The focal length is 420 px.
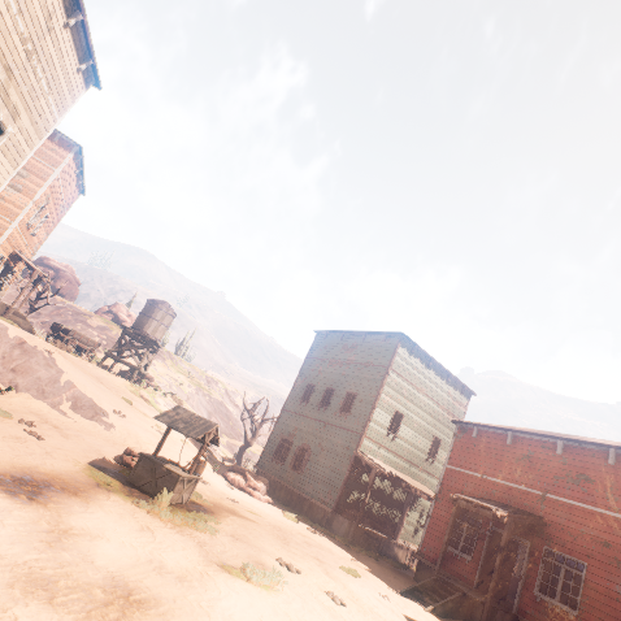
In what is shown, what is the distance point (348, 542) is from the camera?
19078 mm

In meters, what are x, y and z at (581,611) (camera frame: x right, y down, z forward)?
(8.17, 9.07, 12.50)

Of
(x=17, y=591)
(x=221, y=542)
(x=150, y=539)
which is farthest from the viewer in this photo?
(x=221, y=542)

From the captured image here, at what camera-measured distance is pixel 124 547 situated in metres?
6.98

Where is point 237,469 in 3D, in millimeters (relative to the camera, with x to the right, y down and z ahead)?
(-3878, 8446, 22080)

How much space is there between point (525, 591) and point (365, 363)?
43.5 feet

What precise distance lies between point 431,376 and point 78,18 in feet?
76.5

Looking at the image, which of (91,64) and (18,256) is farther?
(18,256)

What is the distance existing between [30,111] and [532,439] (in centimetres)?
2106

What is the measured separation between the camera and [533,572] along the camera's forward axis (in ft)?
46.2

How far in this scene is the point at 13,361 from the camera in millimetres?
17590

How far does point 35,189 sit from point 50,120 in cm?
1297

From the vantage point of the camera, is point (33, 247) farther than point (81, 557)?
Yes

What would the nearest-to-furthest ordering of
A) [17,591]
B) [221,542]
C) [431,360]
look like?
1. [17,591]
2. [221,542]
3. [431,360]

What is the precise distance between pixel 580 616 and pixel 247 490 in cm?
1409

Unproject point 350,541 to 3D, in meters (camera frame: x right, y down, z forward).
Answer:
(1.83, 10.58, 19.06)

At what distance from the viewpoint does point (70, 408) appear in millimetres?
17469

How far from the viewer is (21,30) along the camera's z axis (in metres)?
10.8

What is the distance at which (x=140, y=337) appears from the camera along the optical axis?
31812 mm

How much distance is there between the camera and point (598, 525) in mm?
13276

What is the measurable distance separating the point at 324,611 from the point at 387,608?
357 cm

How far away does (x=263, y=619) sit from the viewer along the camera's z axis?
6.45 m

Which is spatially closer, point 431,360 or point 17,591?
point 17,591
